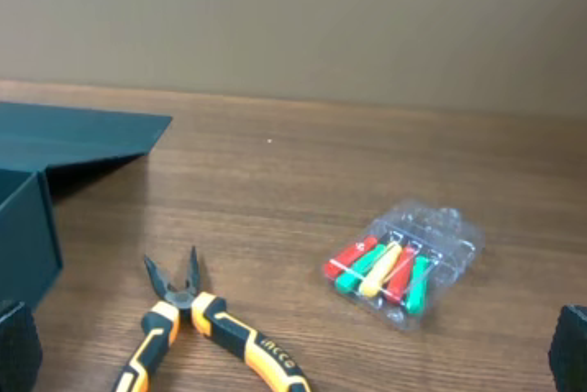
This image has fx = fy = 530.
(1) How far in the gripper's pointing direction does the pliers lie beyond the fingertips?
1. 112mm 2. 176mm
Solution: 2
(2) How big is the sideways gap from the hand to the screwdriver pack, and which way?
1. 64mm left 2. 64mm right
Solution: 2
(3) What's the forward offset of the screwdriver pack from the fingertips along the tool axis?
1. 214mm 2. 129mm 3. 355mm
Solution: 1
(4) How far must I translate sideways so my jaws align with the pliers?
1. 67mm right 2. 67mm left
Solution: 2
